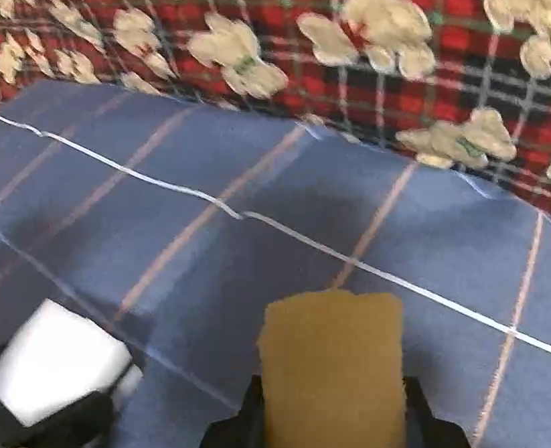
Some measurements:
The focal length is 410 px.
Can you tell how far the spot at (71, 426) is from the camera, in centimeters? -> About 12.4 cm from the camera.
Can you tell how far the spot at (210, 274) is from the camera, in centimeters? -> About 21.1 cm from the camera.
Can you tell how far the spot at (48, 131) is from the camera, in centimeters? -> About 33.7 cm from the camera.
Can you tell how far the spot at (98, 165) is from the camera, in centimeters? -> About 28.9 cm from the camera.
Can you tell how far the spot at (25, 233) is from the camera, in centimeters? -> About 24.8 cm from the camera.
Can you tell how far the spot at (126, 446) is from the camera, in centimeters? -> About 15.1 cm from the camera.
